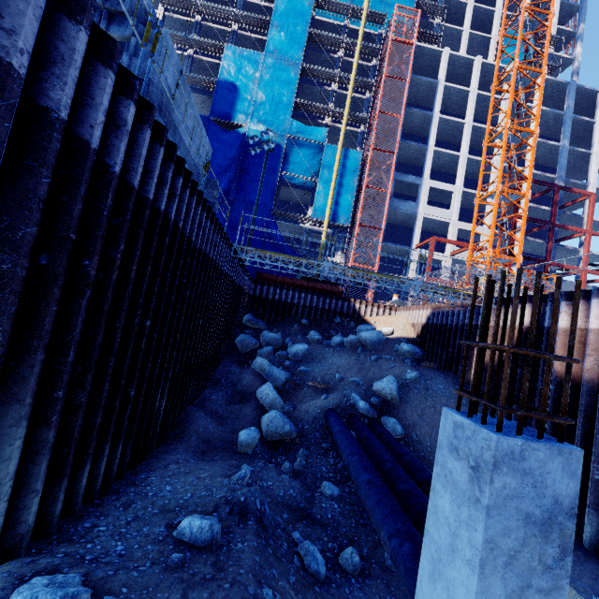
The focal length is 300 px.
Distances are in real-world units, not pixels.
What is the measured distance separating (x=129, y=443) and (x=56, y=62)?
6024 millimetres

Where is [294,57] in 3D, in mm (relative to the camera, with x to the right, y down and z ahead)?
(-538, -25307, 31328)

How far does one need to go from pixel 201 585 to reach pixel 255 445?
6590 mm

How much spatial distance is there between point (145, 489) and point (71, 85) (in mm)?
6192

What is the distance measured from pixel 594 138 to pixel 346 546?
168ft

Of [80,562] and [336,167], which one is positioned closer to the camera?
[80,562]

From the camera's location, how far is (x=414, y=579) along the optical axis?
4500mm

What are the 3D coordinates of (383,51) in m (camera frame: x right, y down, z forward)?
(9.37, -27.69, 33.50)

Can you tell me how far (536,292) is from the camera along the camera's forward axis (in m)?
2.05

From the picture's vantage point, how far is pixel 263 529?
17.4 feet

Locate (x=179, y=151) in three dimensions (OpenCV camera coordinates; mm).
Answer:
(-2852, -3517, 7102)

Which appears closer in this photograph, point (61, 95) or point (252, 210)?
point (61, 95)

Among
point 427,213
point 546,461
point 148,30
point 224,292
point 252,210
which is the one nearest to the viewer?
point 546,461

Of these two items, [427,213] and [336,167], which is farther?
[427,213]

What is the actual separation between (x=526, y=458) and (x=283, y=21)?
4238cm

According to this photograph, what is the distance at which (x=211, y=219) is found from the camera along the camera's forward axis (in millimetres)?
8781

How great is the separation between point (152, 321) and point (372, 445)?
7.51m

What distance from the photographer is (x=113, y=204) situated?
4098 millimetres

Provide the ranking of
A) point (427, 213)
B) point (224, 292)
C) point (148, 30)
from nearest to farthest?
point (148, 30), point (224, 292), point (427, 213)

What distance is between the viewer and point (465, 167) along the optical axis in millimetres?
33938

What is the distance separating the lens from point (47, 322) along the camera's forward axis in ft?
10.3

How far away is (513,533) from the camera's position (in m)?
1.86

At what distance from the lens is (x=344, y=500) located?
8125 mm
